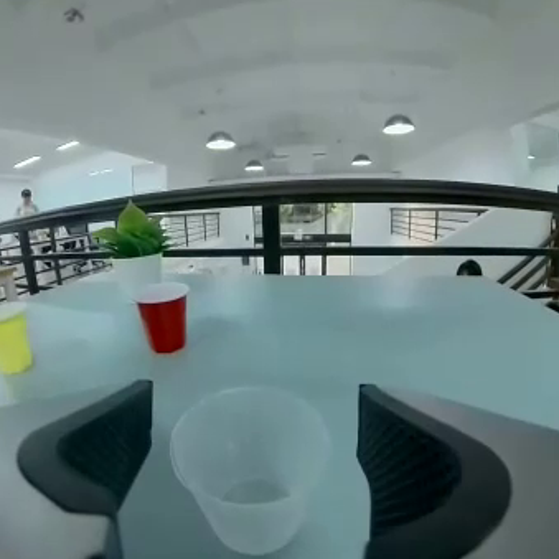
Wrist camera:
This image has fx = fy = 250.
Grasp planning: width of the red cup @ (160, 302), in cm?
About 6 cm
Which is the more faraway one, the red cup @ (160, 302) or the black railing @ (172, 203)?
The black railing
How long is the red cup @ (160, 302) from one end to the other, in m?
About 0.10 m
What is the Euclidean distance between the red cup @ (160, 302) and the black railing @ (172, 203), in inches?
About 27 in
